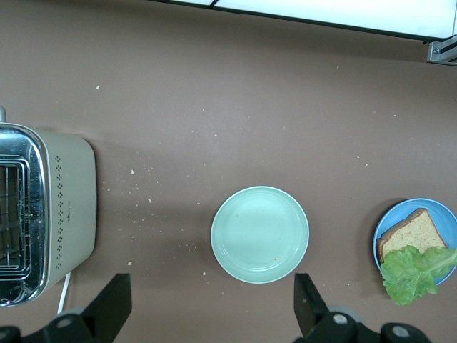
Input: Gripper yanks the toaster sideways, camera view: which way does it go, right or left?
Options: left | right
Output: right
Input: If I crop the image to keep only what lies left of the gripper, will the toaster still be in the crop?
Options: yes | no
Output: yes
